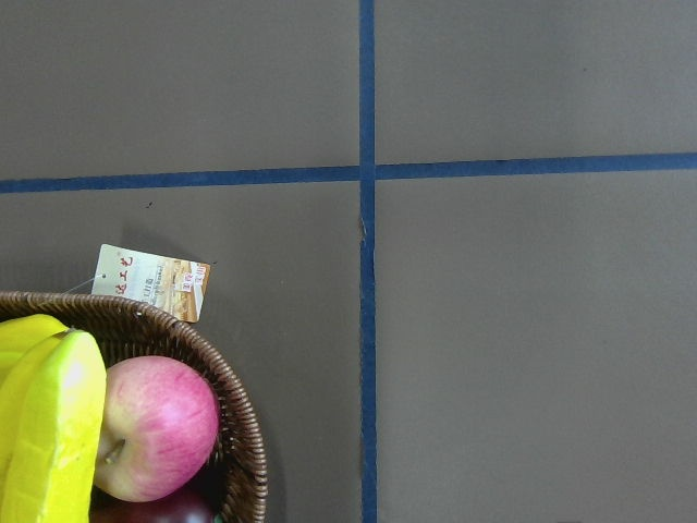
Question: What's the depth of point [433, 228] in this frame in cm? Format: JSON
Answer: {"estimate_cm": 33.4}

Question: When you look at this photo, can you tell me which of the two, point [578, 465] or point [40, 251], is positioned farther away from the camera that took it? Format: JSON
Answer: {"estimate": "point [40, 251]"}

Question: For my depth test, please say which of point [173, 384] and point [83, 315] is the farther object. Format: JSON
Answer: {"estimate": "point [83, 315]"}

Question: Estimate the distance between the camera and point [215, 84]. Give it in cm. Format: JSON
Answer: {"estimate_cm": 35.8}

Question: Estimate how far point [173, 384] lies from point [578, 465] in the physical scene. Give it in cm. Format: JSON
Answer: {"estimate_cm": 25.6}

Question: distance camera point [415, 238]
Give it in cm. Format: JSON
Answer: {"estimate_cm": 33.6}

